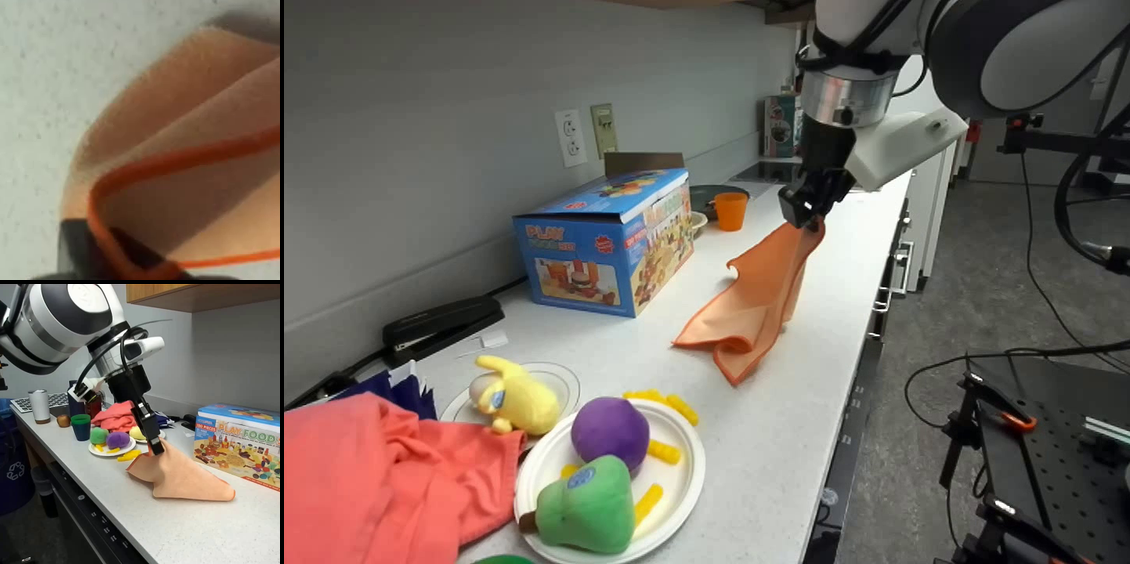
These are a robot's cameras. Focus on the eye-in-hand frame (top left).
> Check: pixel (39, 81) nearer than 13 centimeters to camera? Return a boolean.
False
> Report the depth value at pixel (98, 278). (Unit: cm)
Close to 13.4 centimeters.
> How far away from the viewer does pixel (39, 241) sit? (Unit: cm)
Roughly 38.8 centimeters.
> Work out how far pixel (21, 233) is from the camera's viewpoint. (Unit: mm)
Maybe 384 millimeters.
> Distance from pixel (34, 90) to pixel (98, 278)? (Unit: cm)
20.3 centimeters
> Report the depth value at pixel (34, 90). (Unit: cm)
The camera is 32.5 centimeters from pixel (34, 90).
